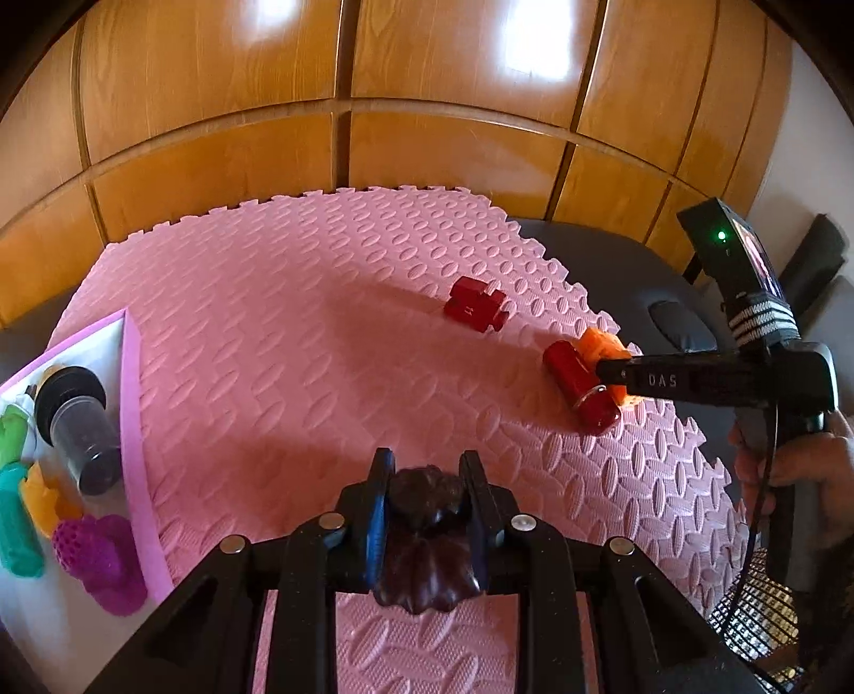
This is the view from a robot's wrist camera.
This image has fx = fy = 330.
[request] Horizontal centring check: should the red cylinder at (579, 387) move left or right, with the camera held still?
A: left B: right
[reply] A
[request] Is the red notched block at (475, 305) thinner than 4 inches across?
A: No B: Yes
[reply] B
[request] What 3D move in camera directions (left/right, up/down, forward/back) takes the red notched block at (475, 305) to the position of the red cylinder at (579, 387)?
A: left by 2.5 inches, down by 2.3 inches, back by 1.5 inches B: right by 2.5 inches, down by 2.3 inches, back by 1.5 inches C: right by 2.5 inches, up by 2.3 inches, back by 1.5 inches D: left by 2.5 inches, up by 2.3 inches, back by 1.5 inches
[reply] B
